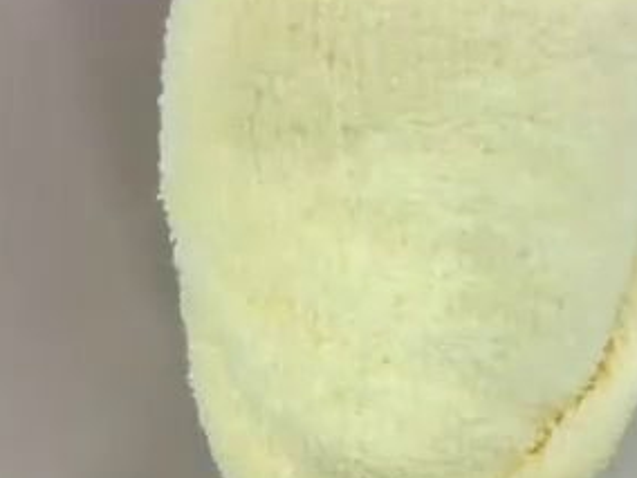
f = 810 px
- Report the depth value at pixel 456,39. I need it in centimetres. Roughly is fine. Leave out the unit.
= 8
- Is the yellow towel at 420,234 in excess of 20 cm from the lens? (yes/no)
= no
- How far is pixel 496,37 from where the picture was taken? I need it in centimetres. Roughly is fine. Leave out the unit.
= 8
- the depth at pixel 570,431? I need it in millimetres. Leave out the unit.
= 96
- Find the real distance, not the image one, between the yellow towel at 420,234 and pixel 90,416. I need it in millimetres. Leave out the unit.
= 304
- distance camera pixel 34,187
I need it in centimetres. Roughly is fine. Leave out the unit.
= 33
